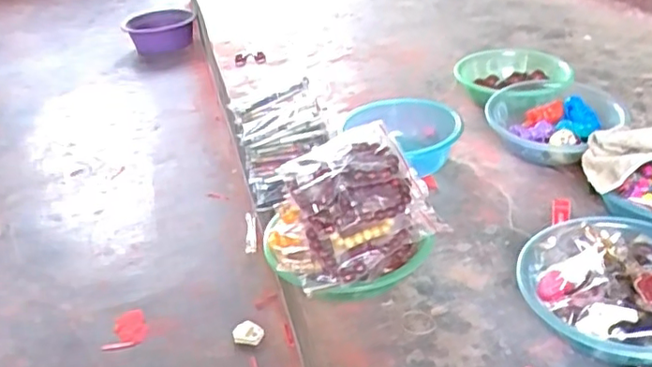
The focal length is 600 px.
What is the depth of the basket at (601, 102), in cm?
107.4
